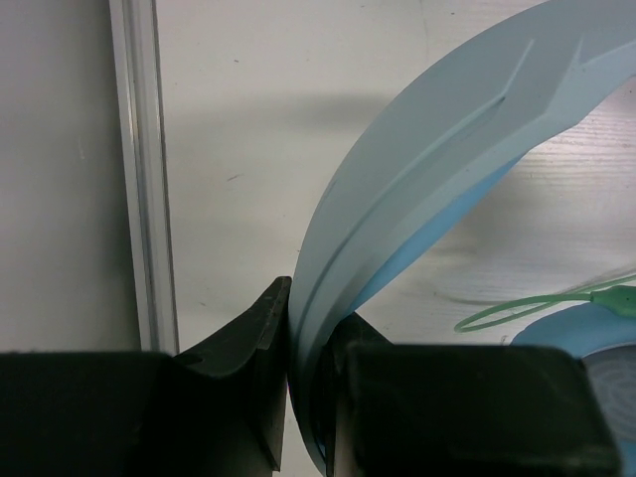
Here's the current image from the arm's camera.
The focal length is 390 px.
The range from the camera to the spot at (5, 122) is 27.0 cm.
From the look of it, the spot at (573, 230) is 27.4 cm from the camera.
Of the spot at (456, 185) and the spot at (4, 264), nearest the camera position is the spot at (456, 185).
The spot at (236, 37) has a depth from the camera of 26.3 cm.
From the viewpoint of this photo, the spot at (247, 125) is 27.6 cm away.
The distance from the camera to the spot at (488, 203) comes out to 27.4 cm.
